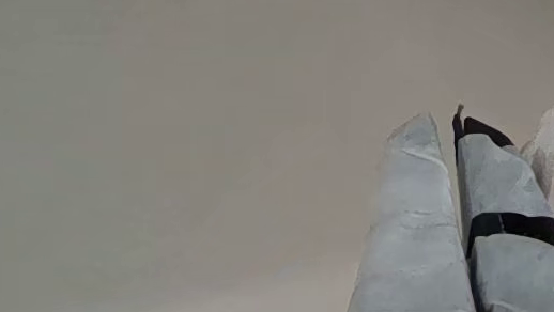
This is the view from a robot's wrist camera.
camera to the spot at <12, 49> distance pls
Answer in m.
The spot at <12, 49> sits about 0.322 metres away.

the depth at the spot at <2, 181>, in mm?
306 millimetres from the camera.

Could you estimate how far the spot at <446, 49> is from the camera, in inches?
Roughly 11.3 inches from the viewpoint.

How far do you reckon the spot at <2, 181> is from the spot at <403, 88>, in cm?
Straight line: 17.0 centimetres.

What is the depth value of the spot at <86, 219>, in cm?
I'd estimate 29.6 centimetres.

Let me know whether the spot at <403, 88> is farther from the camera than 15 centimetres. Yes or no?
Yes

